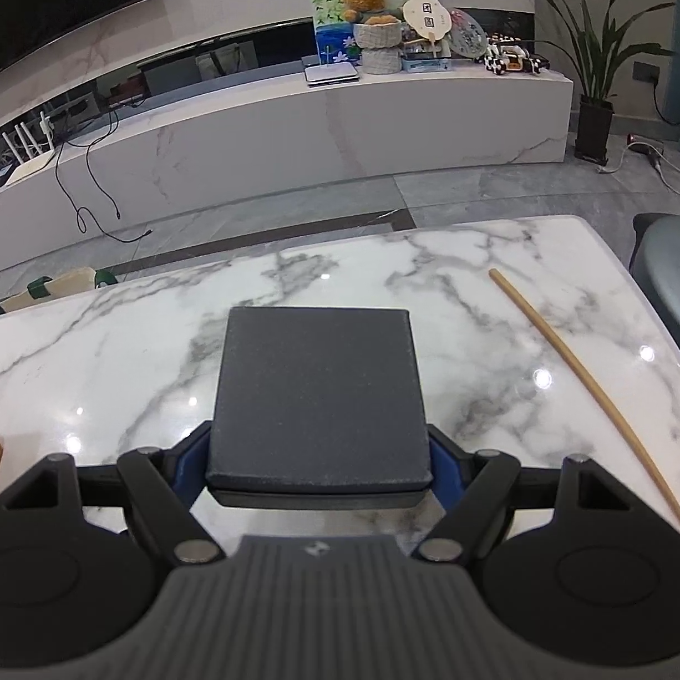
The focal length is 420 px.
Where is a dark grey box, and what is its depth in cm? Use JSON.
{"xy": [319, 397], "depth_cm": 12.5}
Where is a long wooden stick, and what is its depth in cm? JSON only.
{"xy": [587, 381], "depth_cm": 21.9}
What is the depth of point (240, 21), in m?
1.020
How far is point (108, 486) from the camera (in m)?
0.082
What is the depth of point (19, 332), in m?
0.346
